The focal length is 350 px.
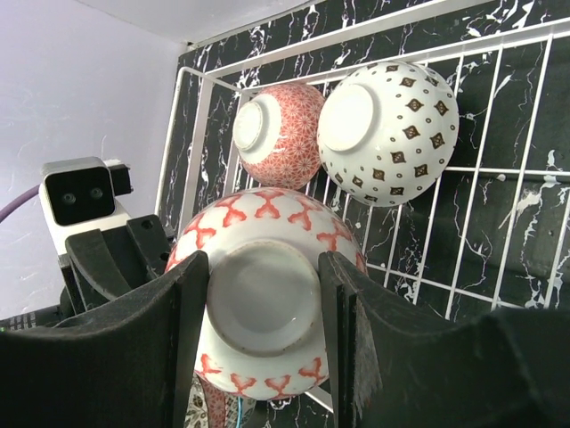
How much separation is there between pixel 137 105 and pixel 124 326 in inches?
28.33

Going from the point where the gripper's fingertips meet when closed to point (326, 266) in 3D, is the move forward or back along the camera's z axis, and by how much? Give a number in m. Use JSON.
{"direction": "back", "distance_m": 0.018}

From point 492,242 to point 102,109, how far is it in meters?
0.674

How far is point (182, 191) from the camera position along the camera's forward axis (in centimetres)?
65.3

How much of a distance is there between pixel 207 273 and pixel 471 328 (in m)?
0.120

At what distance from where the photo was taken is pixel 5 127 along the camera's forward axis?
569mm

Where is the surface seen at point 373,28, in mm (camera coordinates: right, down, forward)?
(61, -130, 240)

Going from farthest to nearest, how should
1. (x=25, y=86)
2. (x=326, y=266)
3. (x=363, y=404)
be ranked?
(x=25, y=86) → (x=326, y=266) → (x=363, y=404)

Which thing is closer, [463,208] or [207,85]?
[463,208]

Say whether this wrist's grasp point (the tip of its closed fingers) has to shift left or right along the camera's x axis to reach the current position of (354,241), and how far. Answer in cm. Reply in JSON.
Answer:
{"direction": "right", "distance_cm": 4.2}

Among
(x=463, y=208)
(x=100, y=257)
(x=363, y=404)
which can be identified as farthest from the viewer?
(x=463, y=208)

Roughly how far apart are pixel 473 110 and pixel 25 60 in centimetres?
66.8

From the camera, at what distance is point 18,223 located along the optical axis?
0.604m

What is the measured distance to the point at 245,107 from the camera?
34.2 cm

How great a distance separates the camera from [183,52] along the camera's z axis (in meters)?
0.706

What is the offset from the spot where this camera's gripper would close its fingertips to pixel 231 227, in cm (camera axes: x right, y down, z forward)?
(-1.6, -1.2, 0.6)

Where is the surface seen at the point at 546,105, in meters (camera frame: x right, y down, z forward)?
(0.187, -0.080, 0.249)

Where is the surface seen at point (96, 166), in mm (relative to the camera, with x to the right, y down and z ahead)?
(-137, -37, 252)

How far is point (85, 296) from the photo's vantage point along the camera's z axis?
0.720ft

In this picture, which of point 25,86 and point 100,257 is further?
point 25,86

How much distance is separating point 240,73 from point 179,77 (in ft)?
0.599

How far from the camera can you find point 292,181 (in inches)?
13.56

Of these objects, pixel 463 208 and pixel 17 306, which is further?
pixel 17 306

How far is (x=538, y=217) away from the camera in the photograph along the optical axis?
0.812ft

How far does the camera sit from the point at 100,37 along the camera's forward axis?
2.065ft

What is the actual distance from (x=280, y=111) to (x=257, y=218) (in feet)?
0.631

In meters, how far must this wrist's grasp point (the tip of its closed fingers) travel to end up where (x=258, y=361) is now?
0.046
